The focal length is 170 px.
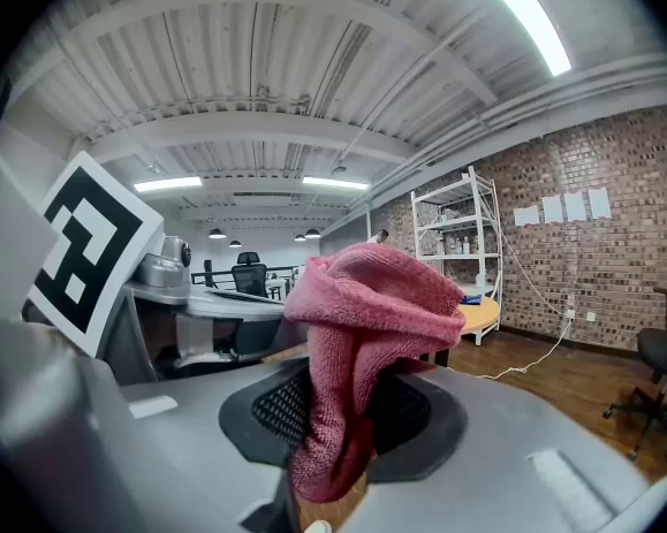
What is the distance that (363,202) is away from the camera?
4580 millimetres

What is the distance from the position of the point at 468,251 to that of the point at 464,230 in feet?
2.282

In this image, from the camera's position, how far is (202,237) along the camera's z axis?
4.808 m

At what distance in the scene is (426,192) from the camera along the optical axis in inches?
109.20

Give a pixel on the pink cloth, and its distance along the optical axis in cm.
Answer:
[365, 311], 6.9 cm

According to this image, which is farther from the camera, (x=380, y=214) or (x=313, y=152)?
(x=380, y=214)

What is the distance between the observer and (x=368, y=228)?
14.960ft

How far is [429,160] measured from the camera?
2323 millimetres

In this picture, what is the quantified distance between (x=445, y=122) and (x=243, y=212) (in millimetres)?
5466

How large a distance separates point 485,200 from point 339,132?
2.181 meters

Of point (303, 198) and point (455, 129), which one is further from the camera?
point (303, 198)

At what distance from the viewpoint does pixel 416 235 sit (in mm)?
2321

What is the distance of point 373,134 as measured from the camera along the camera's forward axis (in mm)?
2217

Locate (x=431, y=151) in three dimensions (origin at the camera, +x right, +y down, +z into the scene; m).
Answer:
(1.465, -1.774, 2.132)

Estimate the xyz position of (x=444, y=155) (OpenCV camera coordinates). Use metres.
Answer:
(1.808, -1.860, 2.279)

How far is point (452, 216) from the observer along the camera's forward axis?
2.326 metres

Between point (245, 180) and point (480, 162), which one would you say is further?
point (245, 180)

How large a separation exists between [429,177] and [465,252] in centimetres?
172.2
